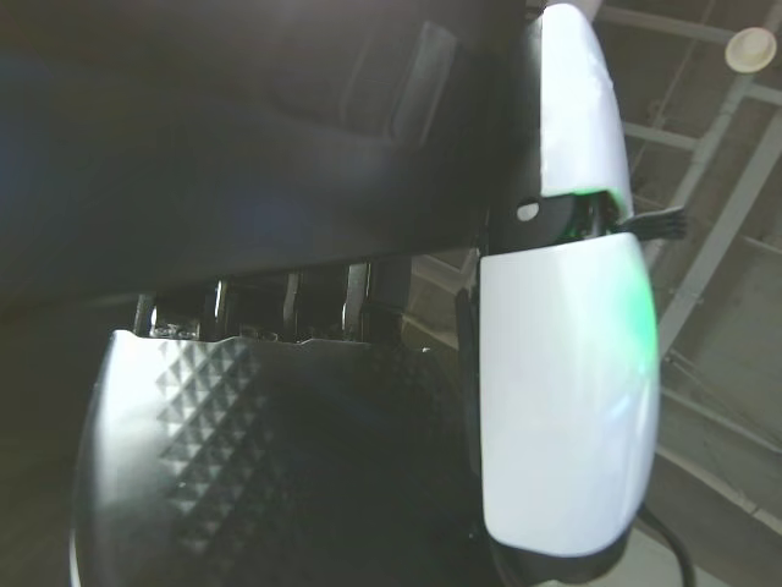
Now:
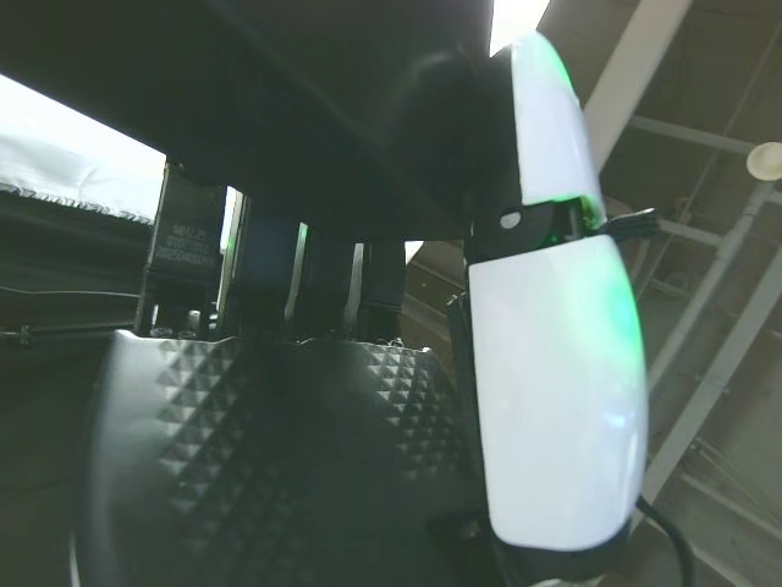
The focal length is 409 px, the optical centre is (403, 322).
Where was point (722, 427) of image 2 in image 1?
[695, 337]
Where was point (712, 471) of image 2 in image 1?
[685, 380]
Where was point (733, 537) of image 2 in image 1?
[704, 440]
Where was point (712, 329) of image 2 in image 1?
[687, 240]
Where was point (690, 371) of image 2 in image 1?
[665, 284]
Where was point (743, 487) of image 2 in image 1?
[714, 393]
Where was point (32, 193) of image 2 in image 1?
out of view
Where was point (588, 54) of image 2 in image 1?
out of view
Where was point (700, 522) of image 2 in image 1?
[674, 429]
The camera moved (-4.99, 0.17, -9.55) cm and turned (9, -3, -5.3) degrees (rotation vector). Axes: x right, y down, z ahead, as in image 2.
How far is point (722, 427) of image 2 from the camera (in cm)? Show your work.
Same point in image 1: (695, 337)
Lens distortion: too large to triangulate
Estimated depth ≈ 204.6 cm
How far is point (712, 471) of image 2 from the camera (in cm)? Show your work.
Same point in image 1: (685, 380)
Lens distortion: too large to triangulate
Estimated depth ≈ 205.6 cm
